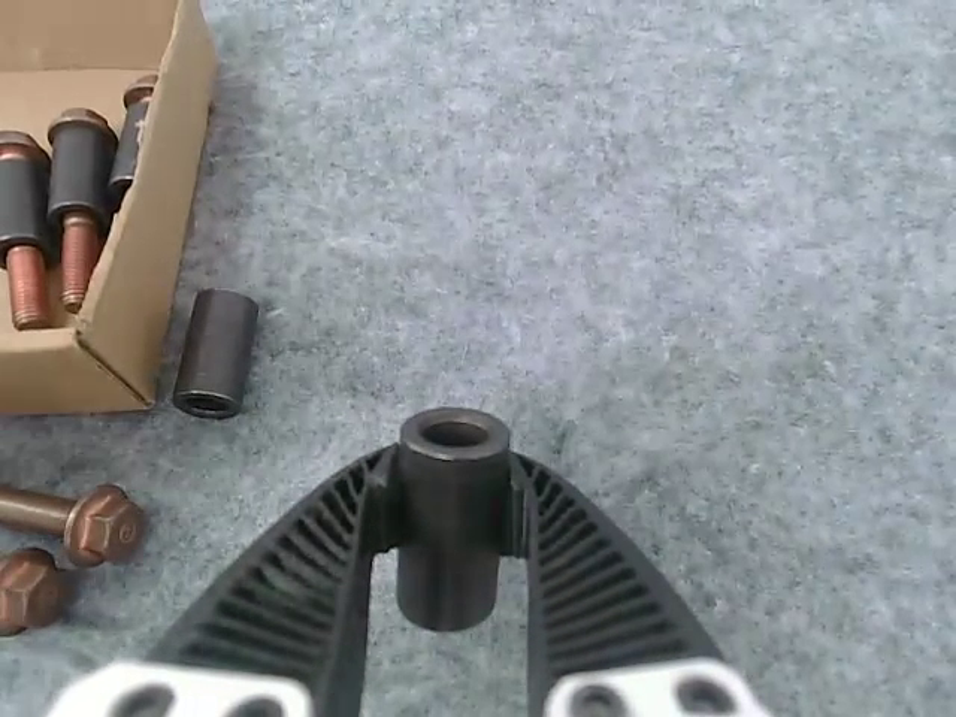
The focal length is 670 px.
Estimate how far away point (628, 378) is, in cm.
22.4
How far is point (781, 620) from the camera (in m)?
0.184
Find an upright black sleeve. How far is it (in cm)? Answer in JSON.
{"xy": [450, 538], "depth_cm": 12.1}
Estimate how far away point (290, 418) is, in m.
0.219
